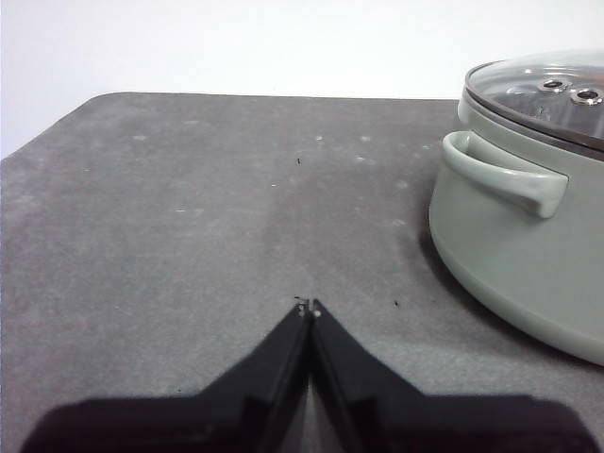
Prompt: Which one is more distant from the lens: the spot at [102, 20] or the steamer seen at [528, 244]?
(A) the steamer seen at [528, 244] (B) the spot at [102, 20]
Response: (B)

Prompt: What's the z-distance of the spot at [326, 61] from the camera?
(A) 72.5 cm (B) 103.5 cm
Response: (A)

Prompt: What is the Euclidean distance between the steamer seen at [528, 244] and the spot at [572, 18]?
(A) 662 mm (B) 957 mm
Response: (A)

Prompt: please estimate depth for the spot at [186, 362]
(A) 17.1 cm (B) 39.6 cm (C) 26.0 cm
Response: (C)

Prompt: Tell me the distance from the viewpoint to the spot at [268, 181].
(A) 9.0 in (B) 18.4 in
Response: (B)

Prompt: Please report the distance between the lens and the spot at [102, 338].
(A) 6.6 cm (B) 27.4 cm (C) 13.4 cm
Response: (B)

